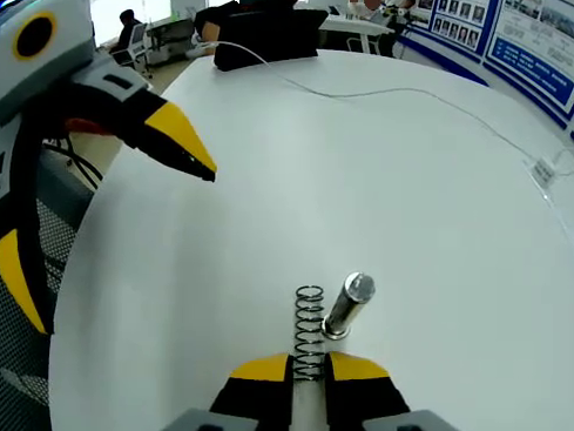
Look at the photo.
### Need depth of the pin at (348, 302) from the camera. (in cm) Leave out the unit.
8.4

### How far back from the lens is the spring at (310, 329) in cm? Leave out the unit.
12.4

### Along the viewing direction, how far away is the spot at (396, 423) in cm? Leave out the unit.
4.4

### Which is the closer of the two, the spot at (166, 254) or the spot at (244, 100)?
spot at (166, 254)

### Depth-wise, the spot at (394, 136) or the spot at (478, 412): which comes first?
spot at (478, 412)

